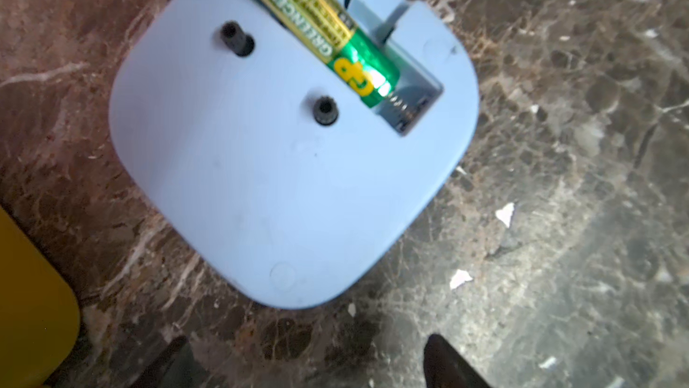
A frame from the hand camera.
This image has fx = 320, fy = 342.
**Question:** If pixel rows were numbered from the bottom of the photo upward, which of the blue alarm or the spring would sit on a lower-numbered row?
**Answer:** The blue alarm.

**Question:** Which piece, left or right, would the blue alarm land in if the picture were sliced top to bottom at a point between the spring and the blue alarm?
**Answer:** Left.

**Question:** Turn the picture a full 360 degrees. Is the spring now to the right or left of the blue alarm?
**Answer:** Right.

